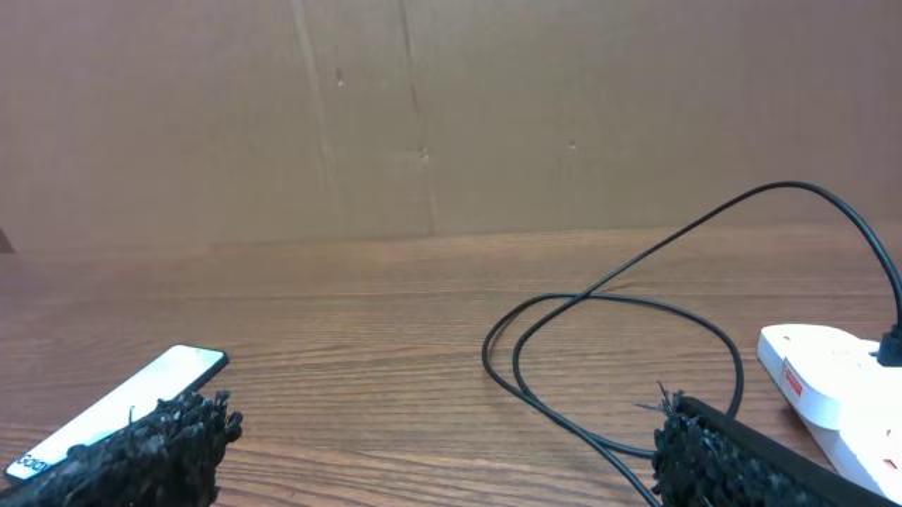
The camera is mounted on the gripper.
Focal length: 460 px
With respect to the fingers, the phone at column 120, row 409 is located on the left.
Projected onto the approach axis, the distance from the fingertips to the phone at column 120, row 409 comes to 219 millimetres.
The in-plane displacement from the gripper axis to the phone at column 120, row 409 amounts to 278 millimetres left and 210 millimetres down.
